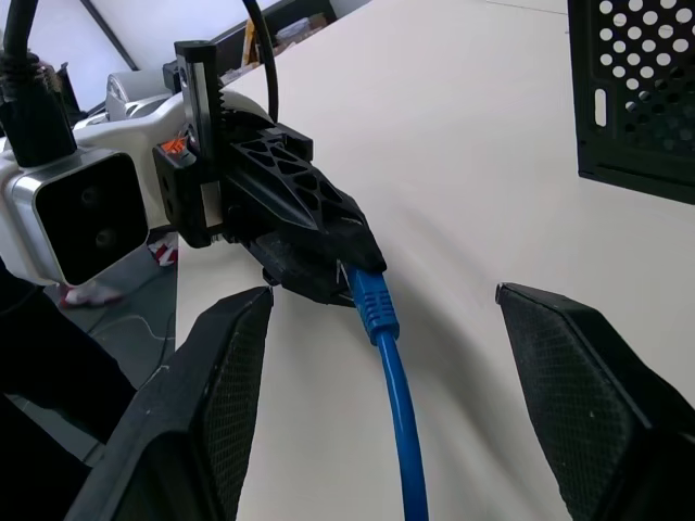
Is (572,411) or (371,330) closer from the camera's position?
(572,411)

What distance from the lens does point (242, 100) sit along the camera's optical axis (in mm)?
191

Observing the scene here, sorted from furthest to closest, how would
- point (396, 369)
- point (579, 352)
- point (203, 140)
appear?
1. point (203, 140)
2. point (396, 369)
3. point (579, 352)

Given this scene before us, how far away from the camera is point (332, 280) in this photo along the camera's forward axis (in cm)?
14.4

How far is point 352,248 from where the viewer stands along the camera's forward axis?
130 millimetres

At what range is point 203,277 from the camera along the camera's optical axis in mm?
305

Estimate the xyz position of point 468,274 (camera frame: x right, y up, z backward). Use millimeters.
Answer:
(63, -6, -216)

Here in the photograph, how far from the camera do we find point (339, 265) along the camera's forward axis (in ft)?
0.47

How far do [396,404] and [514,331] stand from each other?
0.114 ft

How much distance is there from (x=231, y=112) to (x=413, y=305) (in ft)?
0.40

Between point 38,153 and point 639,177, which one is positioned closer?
point 38,153

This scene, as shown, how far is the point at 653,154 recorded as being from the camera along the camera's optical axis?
190 mm

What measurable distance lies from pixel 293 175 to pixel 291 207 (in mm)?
14

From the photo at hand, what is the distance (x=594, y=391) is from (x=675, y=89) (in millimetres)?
160

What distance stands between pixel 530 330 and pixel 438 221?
169 millimetres

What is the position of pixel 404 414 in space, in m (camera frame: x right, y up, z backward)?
(0.015, -0.038, -0.106)

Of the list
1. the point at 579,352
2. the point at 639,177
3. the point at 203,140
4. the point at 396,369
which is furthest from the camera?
the point at 639,177

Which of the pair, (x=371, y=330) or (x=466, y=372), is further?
(x=466, y=372)

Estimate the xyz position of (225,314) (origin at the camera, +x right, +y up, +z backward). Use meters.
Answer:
(-0.022, -0.010, -0.080)

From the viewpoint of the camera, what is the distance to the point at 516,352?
96mm

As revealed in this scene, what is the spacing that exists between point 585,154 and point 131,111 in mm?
223

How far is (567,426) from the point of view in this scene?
0.07 meters

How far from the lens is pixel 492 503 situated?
144 millimetres
